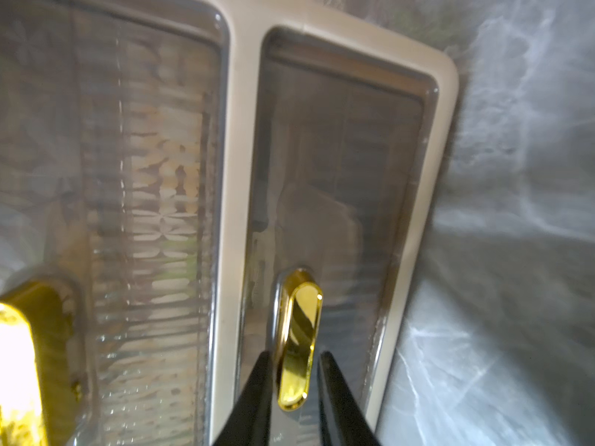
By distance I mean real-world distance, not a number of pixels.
pixel (194, 178) / pixel (209, 81) distance - 2.7 cm.
pixel (464, 55) / pixel (71, 286) distance - 15.9 cm.
pixel (552, 360) / pixel (581, 59) distance - 7.8 cm.
distance camera to pixel (71, 286) - 7.6 cm.
pixel (464, 55) camera depth - 10.0 cm.
